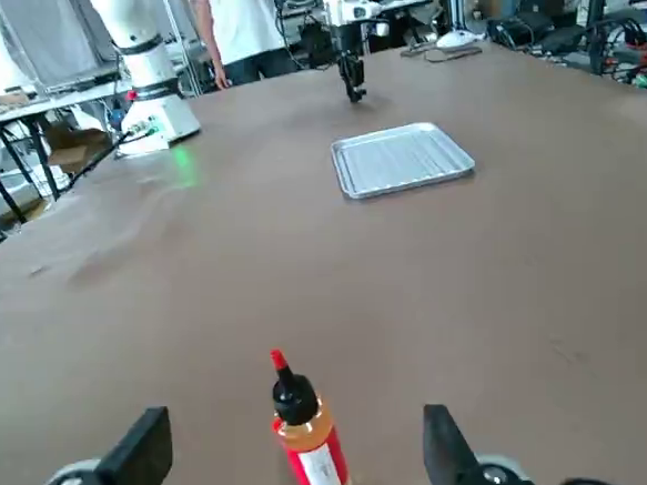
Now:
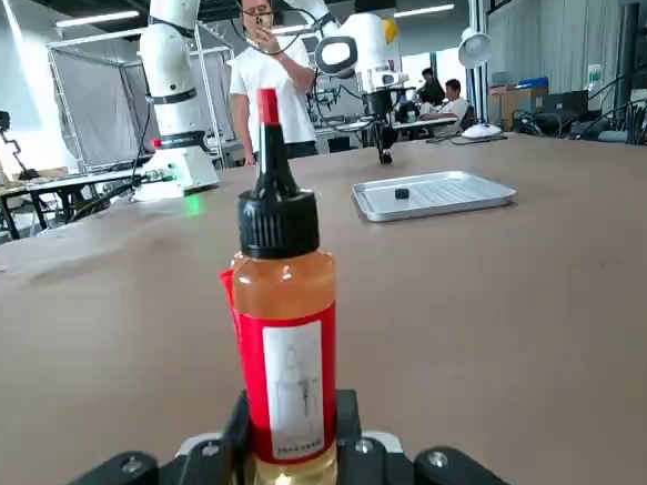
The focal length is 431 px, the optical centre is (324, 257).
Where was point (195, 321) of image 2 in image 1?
[228, 329]
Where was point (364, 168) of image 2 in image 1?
[341, 103]
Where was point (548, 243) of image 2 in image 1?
[492, 234]
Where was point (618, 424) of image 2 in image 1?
[502, 413]
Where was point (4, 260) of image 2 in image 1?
[35, 253]
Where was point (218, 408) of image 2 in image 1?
[264, 411]
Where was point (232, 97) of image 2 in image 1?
[191, 1]
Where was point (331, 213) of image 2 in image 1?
[315, 185]
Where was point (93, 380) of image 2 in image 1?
[171, 390]
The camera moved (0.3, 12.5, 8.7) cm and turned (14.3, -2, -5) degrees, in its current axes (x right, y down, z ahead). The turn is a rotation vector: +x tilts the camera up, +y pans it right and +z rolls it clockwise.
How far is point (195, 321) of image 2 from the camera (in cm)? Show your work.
In image 1: (228, 329)
Lens distortion: small
With the camera's turn undone = (228, 329) rotated by (-14.3, 2, 5) degrees = (226, 437)
Disparity in y = 437 − 321 = 116 px
Pixels from centre = 437 − 257 = 180 px
Depth = (focal length × move down − pixels from centre × move ahead) ÷ disparity = (431 × 12.5 − 180 × 8.7) ÷ 116 = (5387.5 − 1566) ÷ 116 = 3821.5 ÷ 116 = 32.9 cm
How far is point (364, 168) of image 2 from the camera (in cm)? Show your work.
In image 1: (341, 103)
Lens distortion: small
With the camera's turn undone = (341, 103) rotated by (-14.3, 2, 5) degrees = (363, 219)
Disparity in y = 219 − 168 = 51 px
Pixels from centre = 219 − 257 = -38 px
Depth = (focal length × move down − pixels from centre × move ahead) ÷ disparity = (431 × 12.5 − (-38) × 8.7) ÷ 51 = (5387.5 − (-330.6)) ÷ 51 = 5718.1 ÷ 51 = 112.1 cm
